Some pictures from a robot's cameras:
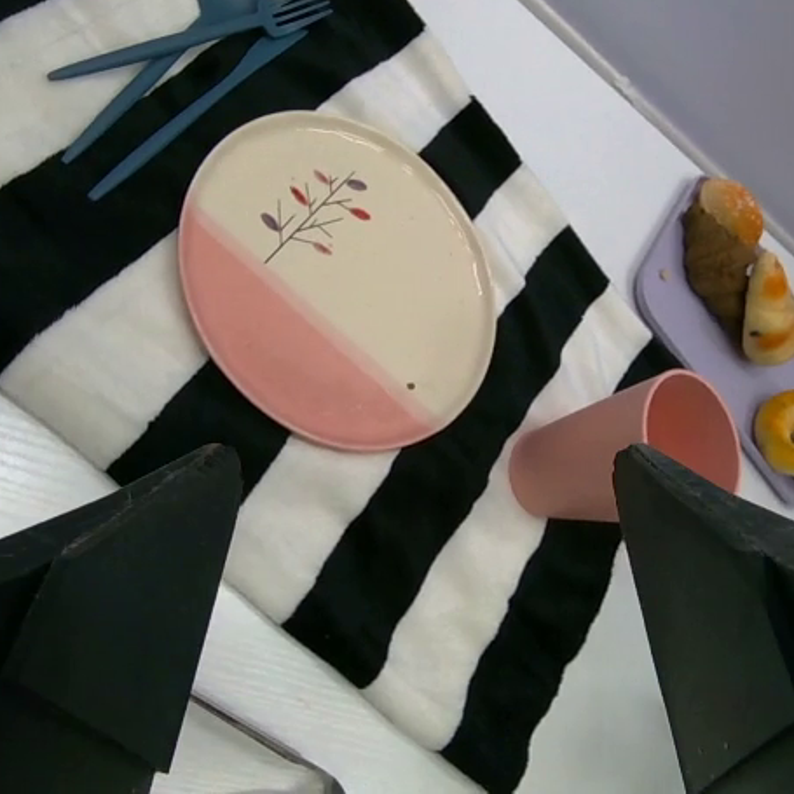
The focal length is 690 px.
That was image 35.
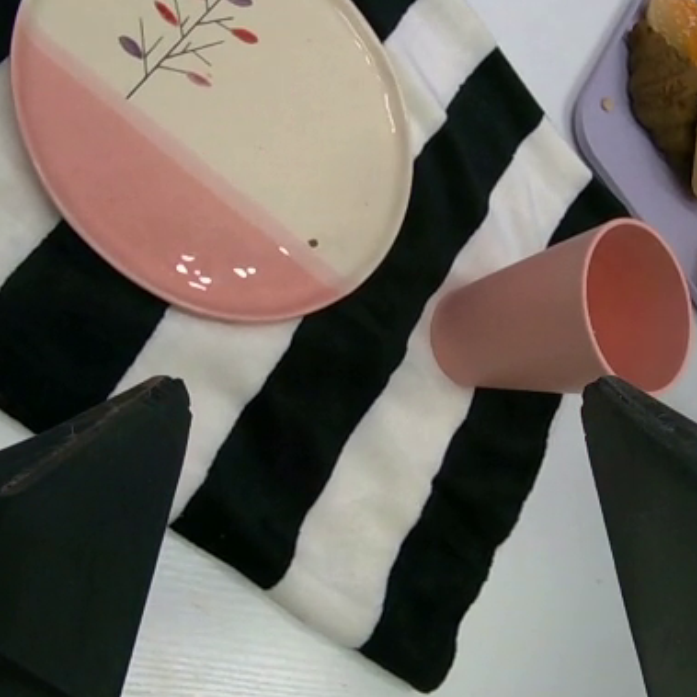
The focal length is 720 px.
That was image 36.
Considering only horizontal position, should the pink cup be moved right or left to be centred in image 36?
left
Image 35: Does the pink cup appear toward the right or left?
right
